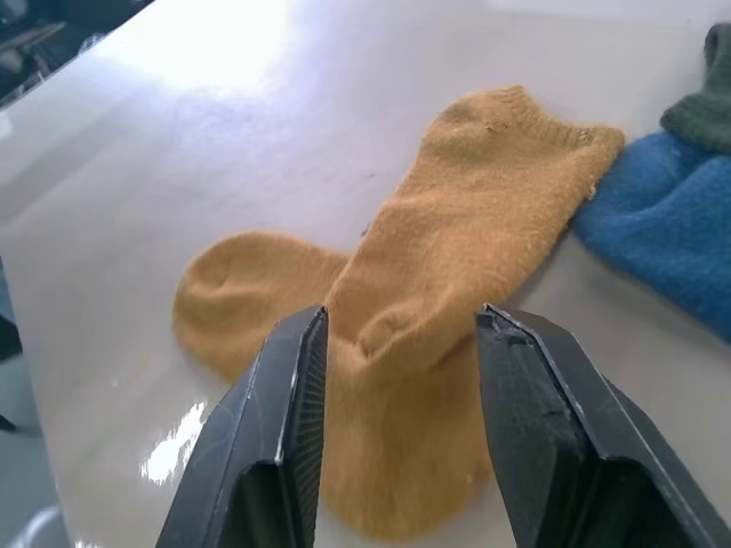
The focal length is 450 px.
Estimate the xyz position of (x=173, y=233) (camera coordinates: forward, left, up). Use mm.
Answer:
(268, 112, 25)

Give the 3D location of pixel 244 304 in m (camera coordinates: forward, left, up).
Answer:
(0.197, 0.050, -0.013)

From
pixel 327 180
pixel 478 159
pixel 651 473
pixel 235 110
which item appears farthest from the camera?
pixel 235 110

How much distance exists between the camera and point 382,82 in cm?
28.4

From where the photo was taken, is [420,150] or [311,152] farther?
[311,152]

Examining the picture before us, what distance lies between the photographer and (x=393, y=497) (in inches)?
4.87

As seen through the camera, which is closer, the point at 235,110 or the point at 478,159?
the point at 478,159

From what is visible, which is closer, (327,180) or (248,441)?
(248,441)

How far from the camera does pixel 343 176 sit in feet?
0.793

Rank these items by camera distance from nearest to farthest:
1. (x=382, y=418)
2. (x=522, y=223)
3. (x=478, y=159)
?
(x=382, y=418) → (x=522, y=223) → (x=478, y=159)

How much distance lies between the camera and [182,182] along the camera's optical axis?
0.300 m

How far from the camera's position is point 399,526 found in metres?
0.122

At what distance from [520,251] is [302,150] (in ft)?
0.540

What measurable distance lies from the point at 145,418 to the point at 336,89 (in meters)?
0.227

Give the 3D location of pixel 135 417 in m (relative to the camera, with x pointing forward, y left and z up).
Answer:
(0.198, 0.100, -0.063)

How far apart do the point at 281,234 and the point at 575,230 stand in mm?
131

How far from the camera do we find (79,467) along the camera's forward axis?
0.195 metres

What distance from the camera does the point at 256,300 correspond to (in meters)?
0.197

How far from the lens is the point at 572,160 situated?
17.4 centimetres

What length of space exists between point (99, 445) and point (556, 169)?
22.6 cm

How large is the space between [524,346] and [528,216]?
100mm

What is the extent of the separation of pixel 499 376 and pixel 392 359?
0.145ft

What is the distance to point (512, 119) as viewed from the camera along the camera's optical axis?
199 mm
